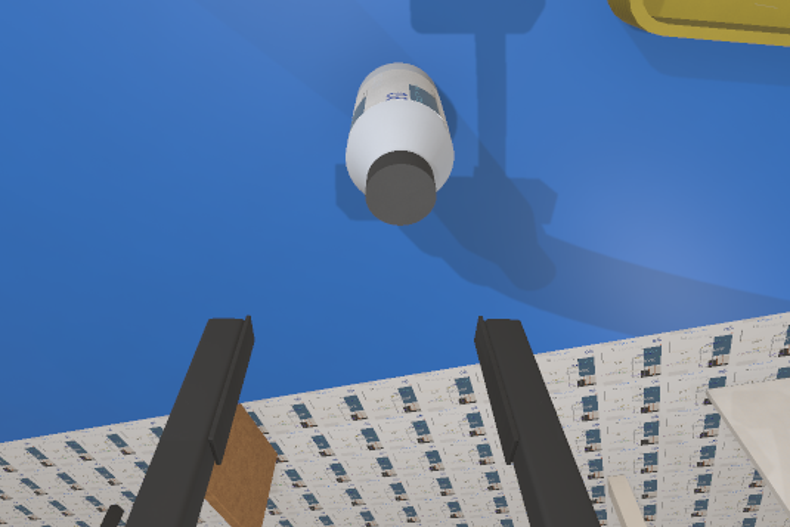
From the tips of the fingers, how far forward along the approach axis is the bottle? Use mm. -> 76 millimeters
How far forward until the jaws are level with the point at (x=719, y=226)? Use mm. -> 162 millimeters
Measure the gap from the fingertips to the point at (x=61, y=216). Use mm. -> 306 millimeters
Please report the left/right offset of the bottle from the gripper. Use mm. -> 15 millimeters to the right
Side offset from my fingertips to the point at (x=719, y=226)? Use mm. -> 254 millimeters to the right
